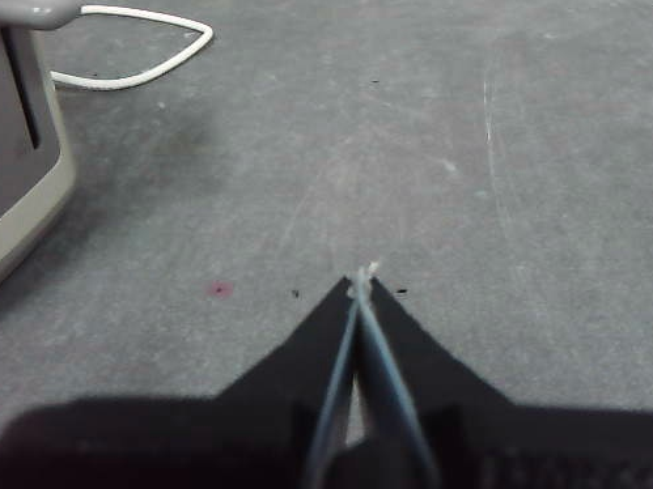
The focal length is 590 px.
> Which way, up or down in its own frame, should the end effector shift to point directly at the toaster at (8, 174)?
down
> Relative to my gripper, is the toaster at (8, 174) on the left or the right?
left
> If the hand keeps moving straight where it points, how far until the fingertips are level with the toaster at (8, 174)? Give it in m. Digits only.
0.128
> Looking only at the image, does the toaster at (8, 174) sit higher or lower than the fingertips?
higher
